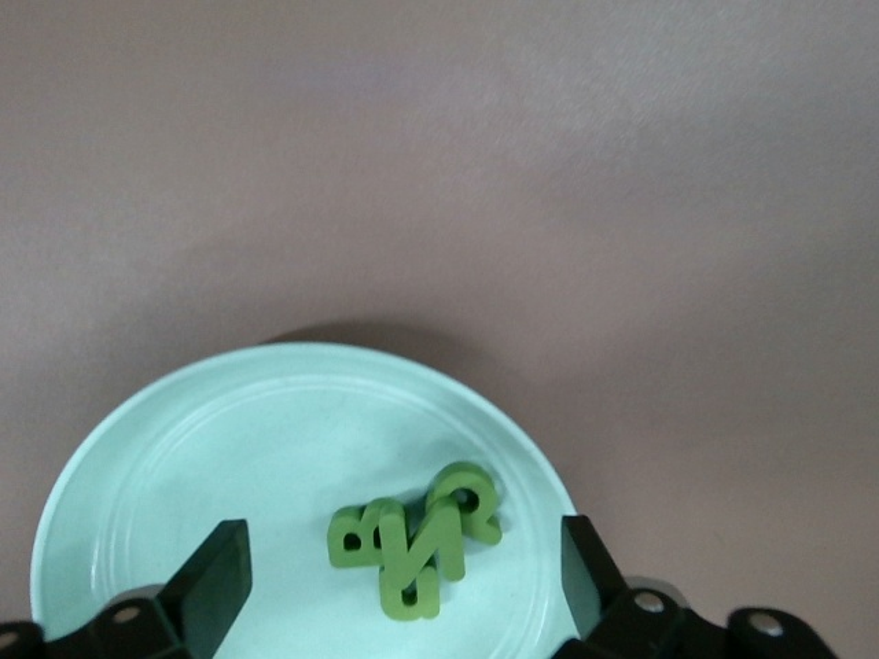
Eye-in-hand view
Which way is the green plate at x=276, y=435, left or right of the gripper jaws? Left
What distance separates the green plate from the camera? Approx. 202 mm
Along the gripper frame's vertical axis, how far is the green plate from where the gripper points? Up 15 mm
